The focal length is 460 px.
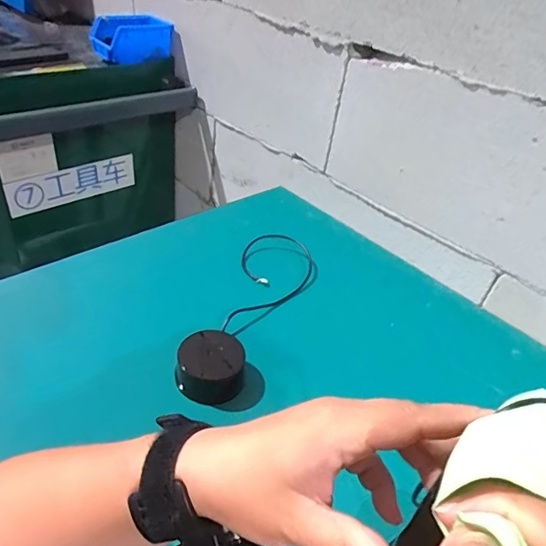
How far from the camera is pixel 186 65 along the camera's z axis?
2.838 ft

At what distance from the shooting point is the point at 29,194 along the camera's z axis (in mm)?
854

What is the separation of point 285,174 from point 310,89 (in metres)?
0.164

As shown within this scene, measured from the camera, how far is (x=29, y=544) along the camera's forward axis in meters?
0.249

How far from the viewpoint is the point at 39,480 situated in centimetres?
27.1

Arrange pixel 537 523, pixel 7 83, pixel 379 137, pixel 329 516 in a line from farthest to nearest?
1. pixel 7 83
2. pixel 379 137
3. pixel 329 516
4. pixel 537 523

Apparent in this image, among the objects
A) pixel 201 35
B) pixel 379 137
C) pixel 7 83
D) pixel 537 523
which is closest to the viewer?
pixel 537 523

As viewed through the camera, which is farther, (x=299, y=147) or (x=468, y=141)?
(x=299, y=147)

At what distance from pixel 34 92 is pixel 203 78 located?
0.303m

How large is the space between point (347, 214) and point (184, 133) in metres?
0.451

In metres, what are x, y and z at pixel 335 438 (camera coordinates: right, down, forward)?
(0.027, 0.072, 0.201)

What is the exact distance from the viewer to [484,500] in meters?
0.151

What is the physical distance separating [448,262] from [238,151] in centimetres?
44.4

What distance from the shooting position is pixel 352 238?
73.0cm

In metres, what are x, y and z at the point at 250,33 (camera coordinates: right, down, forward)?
(-0.038, -0.389, 0.752)

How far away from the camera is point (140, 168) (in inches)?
43.02

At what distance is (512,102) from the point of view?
1.716 ft

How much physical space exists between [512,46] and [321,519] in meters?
0.515

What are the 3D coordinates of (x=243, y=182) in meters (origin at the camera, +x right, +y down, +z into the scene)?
(-0.059, -0.179, 0.908)

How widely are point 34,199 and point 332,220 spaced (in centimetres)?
56.5

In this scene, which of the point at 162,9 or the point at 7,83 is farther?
the point at 162,9

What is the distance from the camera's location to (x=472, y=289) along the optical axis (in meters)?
0.637

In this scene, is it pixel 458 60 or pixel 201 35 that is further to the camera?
pixel 201 35
